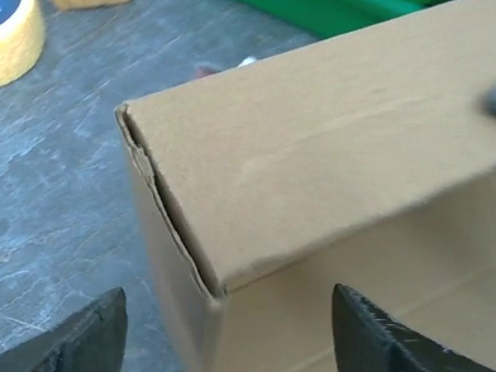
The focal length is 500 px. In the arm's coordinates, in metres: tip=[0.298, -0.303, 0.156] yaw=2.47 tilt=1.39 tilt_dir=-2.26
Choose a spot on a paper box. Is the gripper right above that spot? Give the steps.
Paper box: at (344, 160)
Where the gripper would land: (227, 302)
Error right in the image ~ 0.028 m
Error up in the image ~ 0.024 m
Image right, in the arm's axes = (cos(yaw), sin(yaw)) = (cos(2.47), sin(2.47)) = (-0.783, 0.622)
Image up, in the arm's axes = (-sin(yaw), cos(yaw)) = (-0.622, -0.783)
Move = error right * image right + error up * image up = 0.028 * (-0.783, 0.622) + 0.024 * (-0.622, -0.783) = (-0.037, -0.001) m
Goal = tip + move = (0.298, -0.303) + (-0.037, -0.001) = (0.261, -0.304) m
Length of the move = sqrt((-0.037)**2 + (-0.001)**2) = 0.037 m
Lined up (within 0.02 m)? 0.037 >= 0.02, so no
